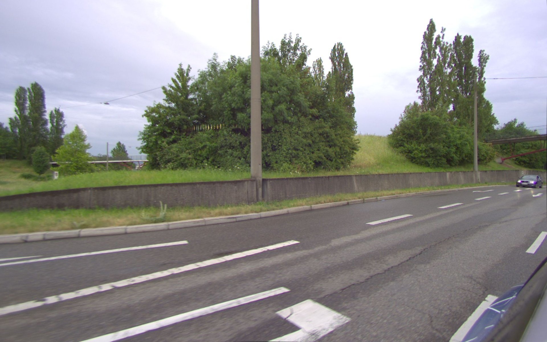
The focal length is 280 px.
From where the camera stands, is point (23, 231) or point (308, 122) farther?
point (308, 122)

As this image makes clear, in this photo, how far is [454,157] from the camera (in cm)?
2914

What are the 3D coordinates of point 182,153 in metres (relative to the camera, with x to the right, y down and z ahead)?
(-4.95, -0.77, 16.09)

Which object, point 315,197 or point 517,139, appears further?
point 517,139

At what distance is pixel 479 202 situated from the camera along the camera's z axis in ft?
46.0

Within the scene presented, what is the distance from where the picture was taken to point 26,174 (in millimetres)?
70667

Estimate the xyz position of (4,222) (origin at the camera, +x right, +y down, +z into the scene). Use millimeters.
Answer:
(-6955, 1370, 7418)

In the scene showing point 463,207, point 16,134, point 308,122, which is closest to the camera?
point 463,207

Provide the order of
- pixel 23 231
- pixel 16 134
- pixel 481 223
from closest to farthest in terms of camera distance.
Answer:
1. pixel 23 231
2. pixel 481 223
3. pixel 16 134

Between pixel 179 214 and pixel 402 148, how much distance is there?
24306 millimetres

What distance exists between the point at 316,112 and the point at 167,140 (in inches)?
374

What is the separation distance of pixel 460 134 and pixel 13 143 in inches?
3912

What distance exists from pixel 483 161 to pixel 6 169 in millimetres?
102187

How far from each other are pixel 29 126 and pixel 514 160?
111150 mm

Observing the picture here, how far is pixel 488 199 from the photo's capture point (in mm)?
15422

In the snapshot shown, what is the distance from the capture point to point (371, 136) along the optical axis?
33.9 meters

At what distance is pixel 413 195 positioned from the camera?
17559 mm

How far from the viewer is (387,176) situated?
1854 cm

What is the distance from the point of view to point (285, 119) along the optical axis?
54.3 ft

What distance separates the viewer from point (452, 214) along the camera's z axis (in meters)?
9.97

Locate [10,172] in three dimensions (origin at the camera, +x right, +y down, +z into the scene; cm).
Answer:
(-6545, 111, 7138)

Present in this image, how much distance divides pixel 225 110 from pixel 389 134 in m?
24.3
